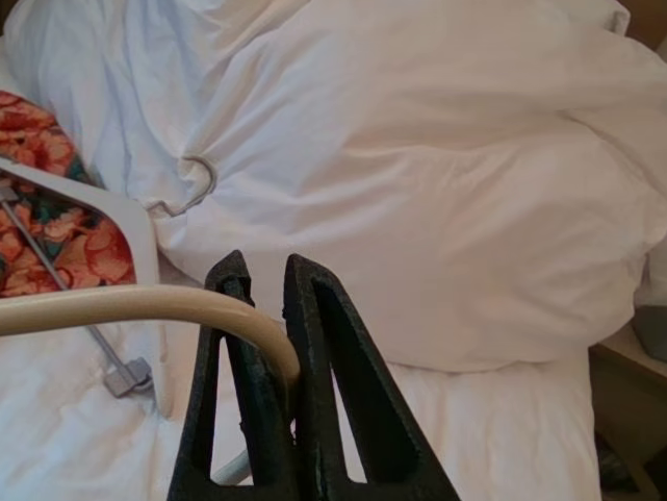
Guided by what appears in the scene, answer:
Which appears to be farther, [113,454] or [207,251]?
[207,251]

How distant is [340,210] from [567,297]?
1.140 feet

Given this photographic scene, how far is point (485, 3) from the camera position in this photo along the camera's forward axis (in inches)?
37.55

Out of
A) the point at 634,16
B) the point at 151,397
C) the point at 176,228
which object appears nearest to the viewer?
the point at 151,397

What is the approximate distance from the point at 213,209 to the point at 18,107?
37.5cm

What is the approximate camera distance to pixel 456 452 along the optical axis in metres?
0.819

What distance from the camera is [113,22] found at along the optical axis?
944 mm

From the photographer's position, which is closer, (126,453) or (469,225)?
(126,453)

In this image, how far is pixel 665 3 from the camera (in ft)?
4.821

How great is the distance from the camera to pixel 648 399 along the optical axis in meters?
1.443

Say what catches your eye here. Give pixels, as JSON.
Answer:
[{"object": "hanger", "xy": [24, 316]}]

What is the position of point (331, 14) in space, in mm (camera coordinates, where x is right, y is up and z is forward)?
(-7, 288, 856)

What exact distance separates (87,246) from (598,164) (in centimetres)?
68.0

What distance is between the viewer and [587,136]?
99.2 centimetres

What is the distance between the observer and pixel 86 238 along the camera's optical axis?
0.800m

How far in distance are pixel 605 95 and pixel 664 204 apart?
17.5 cm

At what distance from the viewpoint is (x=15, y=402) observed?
62.2 centimetres

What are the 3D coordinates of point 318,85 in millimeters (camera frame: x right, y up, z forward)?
(-22, 196, 830)
